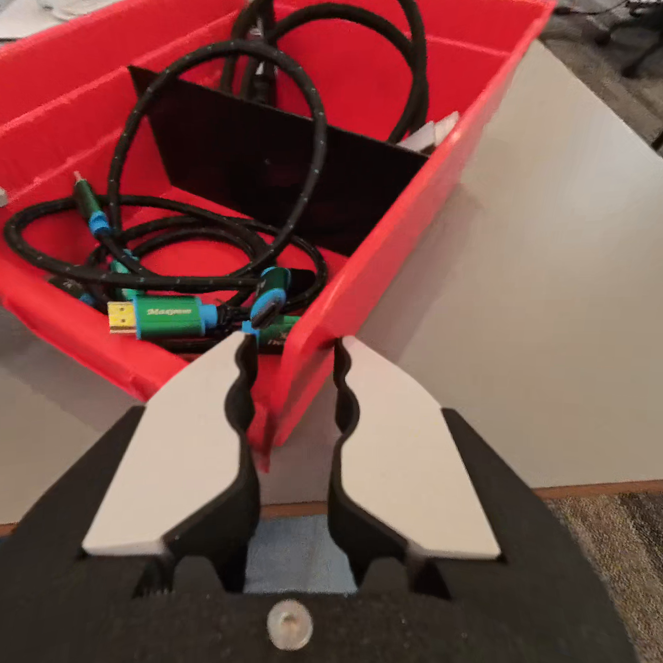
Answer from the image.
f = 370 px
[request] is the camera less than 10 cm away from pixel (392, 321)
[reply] No.
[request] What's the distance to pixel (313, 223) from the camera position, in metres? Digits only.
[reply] 0.236
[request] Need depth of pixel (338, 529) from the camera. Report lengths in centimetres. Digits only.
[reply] 7.0
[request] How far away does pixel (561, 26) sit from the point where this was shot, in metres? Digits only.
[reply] 2.619
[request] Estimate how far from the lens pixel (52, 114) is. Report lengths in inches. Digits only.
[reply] 7.6
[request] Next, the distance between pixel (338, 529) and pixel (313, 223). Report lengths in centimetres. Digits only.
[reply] 19.7
